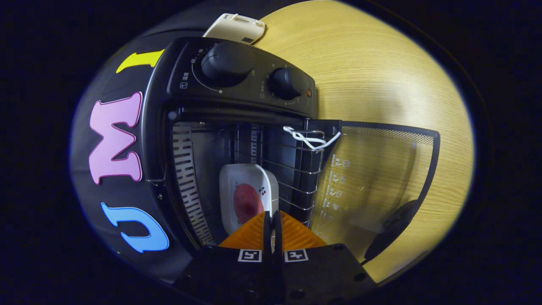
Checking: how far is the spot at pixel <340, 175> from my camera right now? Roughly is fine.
0.18 meters, roughly.
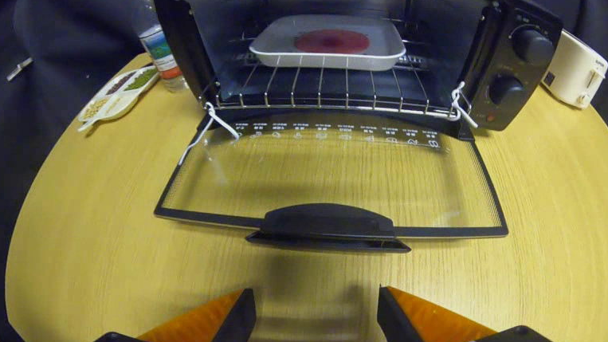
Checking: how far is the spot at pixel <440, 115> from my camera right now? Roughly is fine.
0.23 meters, roughly.
